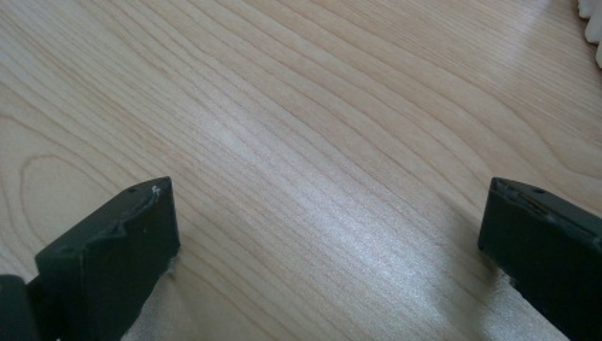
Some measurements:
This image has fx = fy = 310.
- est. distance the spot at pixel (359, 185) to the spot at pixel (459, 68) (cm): 7.2
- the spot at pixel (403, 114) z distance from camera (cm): 12.1
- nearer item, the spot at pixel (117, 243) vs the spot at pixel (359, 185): spot at pixel (117, 243)
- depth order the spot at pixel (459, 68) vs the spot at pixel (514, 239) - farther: spot at pixel (459, 68)
